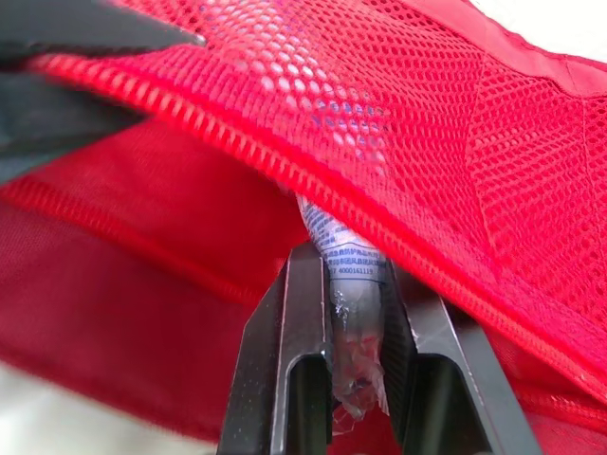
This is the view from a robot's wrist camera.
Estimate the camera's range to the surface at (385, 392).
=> 7.1 centimetres
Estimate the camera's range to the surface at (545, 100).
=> 14.5 centimetres
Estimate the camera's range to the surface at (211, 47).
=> 6.7 centimetres
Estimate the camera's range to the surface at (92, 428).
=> 9.3 centimetres
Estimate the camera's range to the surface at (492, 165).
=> 11.7 centimetres
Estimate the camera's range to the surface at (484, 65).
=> 14.2 centimetres
